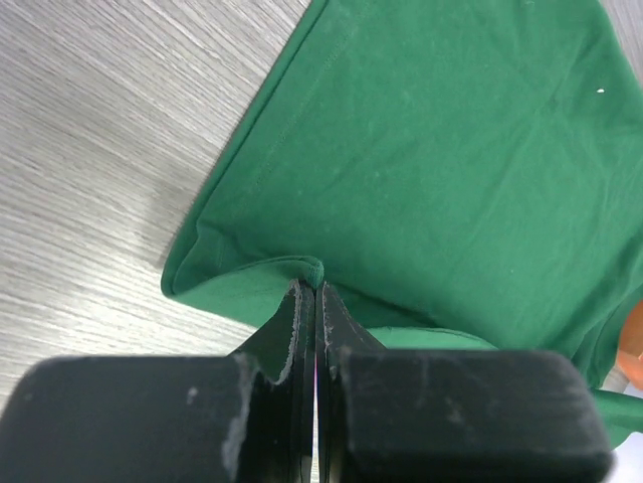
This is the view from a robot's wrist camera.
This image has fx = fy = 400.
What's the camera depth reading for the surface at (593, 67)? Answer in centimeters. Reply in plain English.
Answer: The camera is 32.2 cm from the surface at (593, 67).
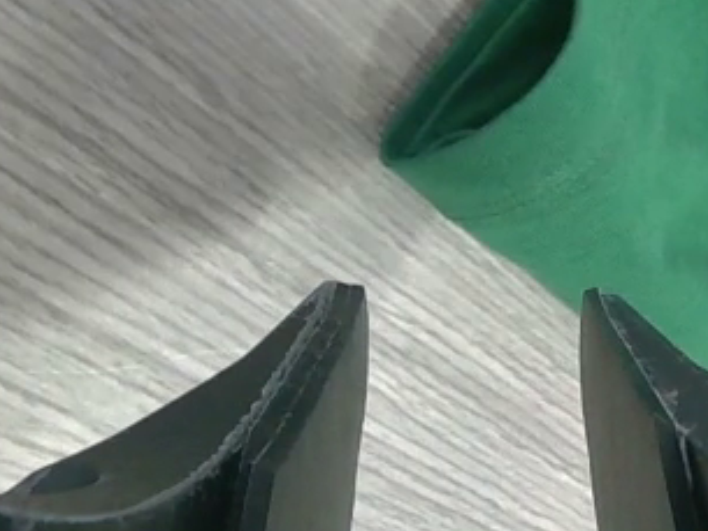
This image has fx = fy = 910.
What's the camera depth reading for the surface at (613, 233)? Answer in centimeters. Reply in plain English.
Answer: The camera is 20.0 cm from the surface at (613, 233).
